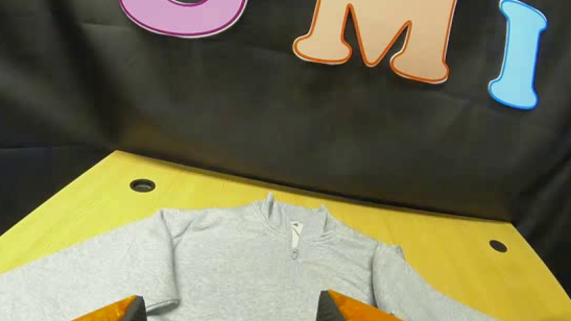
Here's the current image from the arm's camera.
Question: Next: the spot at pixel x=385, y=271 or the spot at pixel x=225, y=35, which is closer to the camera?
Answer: The spot at pixel x=385, y=271.

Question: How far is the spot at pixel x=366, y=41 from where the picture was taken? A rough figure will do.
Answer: 23 inches.

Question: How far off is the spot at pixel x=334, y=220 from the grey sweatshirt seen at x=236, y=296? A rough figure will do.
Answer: 10 inches.

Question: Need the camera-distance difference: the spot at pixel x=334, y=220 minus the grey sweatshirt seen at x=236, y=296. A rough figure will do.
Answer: 8 inches.

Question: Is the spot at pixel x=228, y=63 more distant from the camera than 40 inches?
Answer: No.

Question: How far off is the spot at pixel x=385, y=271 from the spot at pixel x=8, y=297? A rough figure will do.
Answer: 22 inches.

